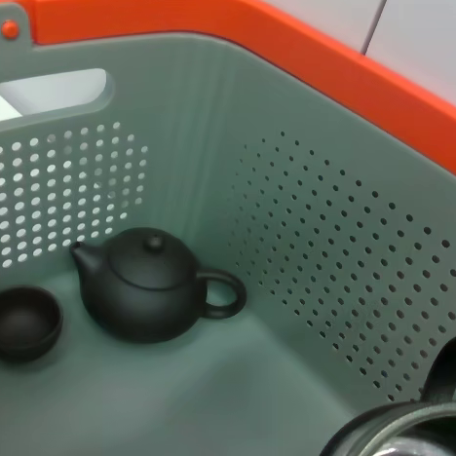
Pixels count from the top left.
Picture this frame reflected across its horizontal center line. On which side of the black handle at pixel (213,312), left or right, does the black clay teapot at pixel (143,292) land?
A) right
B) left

B

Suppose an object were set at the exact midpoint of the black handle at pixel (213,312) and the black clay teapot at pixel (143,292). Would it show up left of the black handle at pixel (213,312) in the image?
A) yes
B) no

A

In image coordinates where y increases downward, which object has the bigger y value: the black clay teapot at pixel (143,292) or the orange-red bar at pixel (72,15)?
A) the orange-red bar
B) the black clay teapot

B

